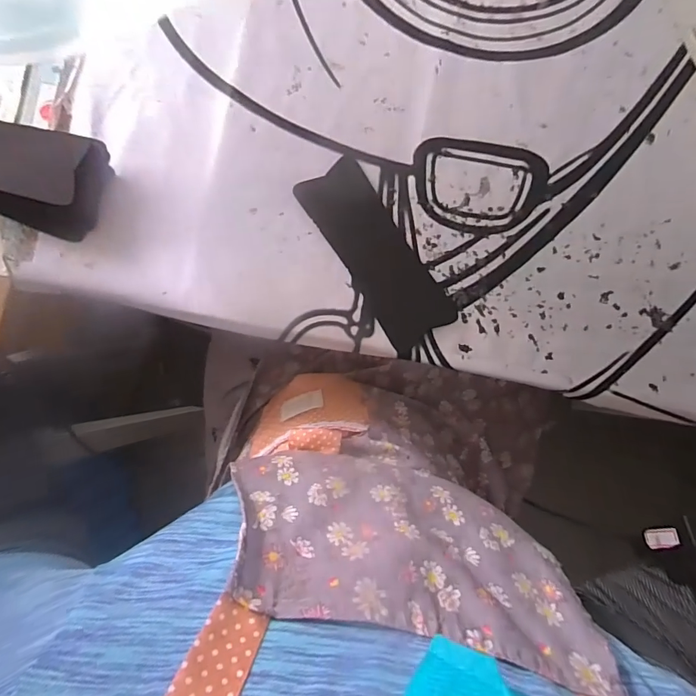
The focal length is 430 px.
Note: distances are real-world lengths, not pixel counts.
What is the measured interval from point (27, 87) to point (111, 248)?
0.182 m

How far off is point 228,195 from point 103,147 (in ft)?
0.388

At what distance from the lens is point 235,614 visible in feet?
0.751

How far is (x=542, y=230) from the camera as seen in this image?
427 mm

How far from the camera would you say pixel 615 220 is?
0.432m

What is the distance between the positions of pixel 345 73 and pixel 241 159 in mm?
140

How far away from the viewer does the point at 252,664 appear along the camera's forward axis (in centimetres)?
21.3

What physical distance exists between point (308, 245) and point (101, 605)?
32.0 cm

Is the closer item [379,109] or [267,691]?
[267,691]

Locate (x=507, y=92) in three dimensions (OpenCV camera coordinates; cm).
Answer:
(16.4, -26.3, 43.9)

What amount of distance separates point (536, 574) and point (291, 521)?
0.187m

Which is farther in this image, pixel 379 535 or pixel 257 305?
pixel 257 305

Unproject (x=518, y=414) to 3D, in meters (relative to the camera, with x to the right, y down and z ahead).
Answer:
(0.233, 0.091, 0.581)

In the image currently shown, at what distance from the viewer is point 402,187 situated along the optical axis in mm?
427

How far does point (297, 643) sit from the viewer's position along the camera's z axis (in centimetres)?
22.5

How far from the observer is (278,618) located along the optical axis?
23.6 cm

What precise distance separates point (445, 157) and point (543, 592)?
389 mm

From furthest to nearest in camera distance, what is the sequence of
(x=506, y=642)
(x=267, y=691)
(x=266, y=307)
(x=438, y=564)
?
1. (x=266, y=307)
2. (x=438, y=564)
3. (x=506, y=642)
4. (x=267, y=691)

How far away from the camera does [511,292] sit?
0.420 meters

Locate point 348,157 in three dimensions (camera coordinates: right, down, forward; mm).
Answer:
(0, -190, 426)

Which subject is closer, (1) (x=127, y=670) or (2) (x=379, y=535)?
(1) (x=127, y=670)

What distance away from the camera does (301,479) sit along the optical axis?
0.341 meters

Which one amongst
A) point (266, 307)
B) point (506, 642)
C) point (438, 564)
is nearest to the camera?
point (506, 642)
